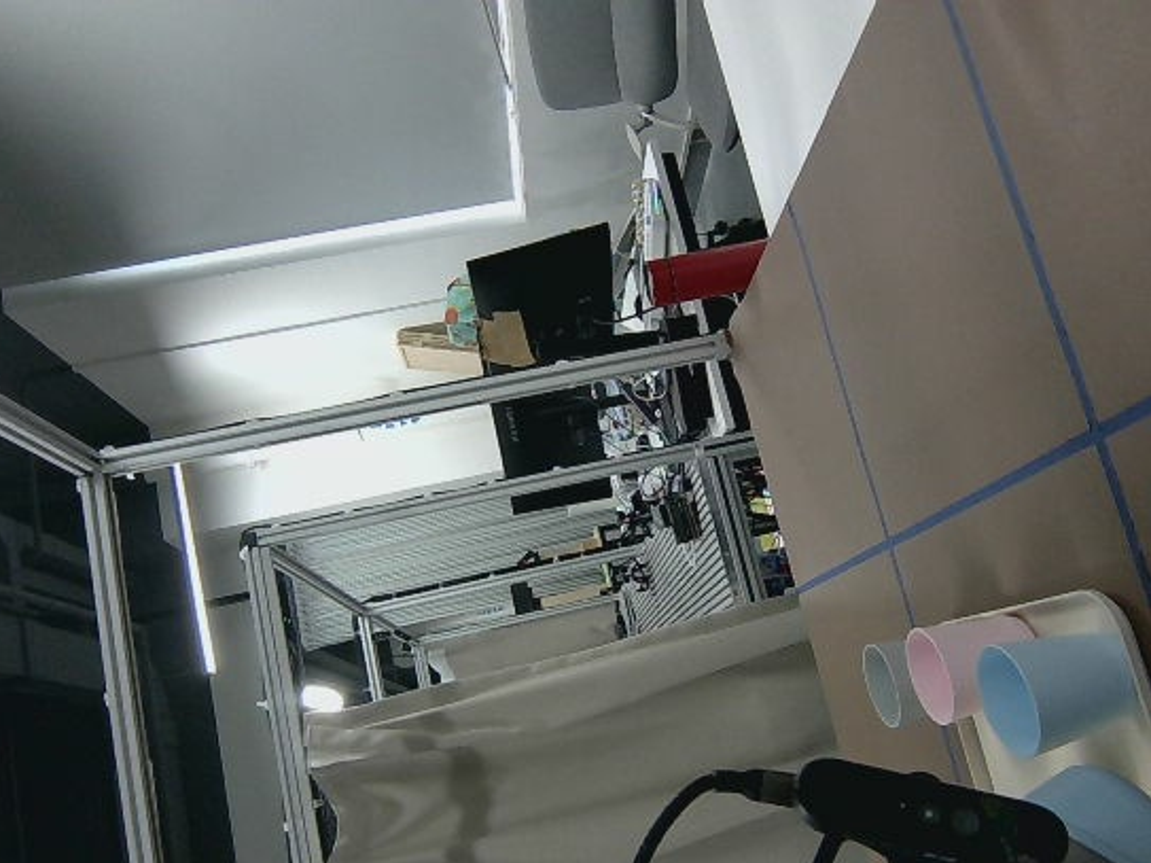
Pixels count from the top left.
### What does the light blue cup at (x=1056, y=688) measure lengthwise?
3.8 inches

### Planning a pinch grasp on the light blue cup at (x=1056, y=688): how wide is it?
2.6 inches

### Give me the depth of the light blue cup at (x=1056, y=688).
24.2 inches

